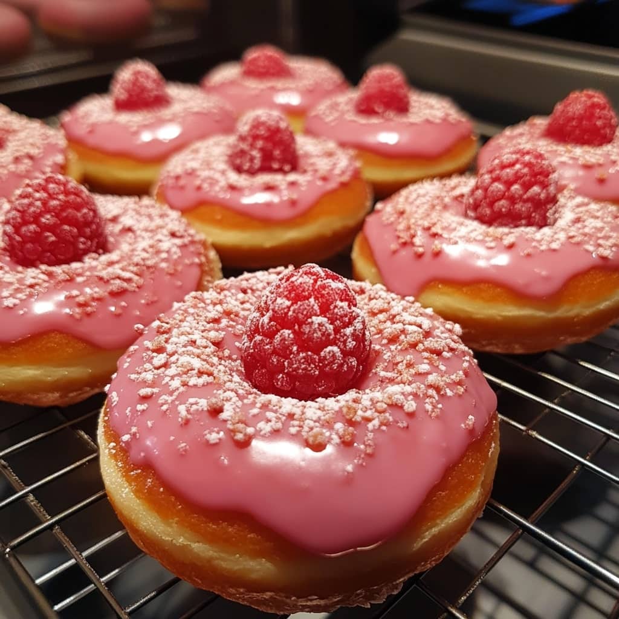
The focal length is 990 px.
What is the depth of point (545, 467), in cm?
25.3
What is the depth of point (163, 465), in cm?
19.5
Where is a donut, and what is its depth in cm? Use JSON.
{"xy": [300, 441], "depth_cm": 19.2}
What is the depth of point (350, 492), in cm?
18.7
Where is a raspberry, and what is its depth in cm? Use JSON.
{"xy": [305, 336], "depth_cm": 20.2}
